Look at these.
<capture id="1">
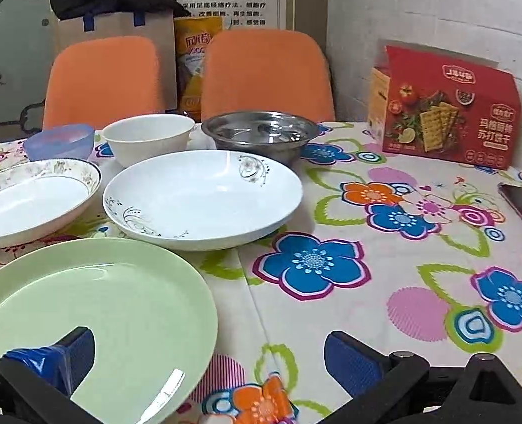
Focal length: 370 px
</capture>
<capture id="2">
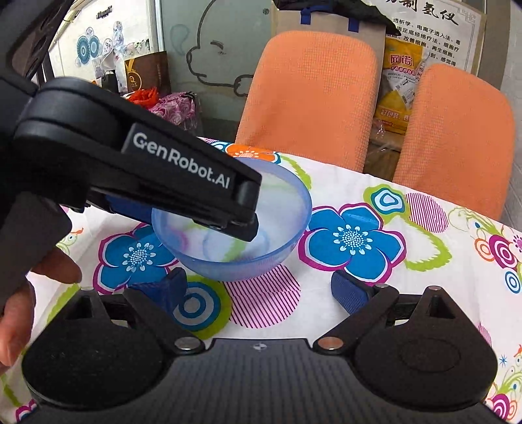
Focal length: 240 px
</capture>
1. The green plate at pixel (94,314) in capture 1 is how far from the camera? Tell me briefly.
Approximately 0.233 m.
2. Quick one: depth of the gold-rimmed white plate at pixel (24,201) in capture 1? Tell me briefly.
Looks like 0.363 m.
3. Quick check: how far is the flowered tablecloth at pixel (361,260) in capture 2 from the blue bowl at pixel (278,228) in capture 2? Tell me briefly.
That's roughly 0.074 m.
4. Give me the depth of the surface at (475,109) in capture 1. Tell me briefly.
Approximately 0.483 m.
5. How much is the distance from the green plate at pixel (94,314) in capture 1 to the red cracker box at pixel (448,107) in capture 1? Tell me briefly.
They're about 0.523 m apart.
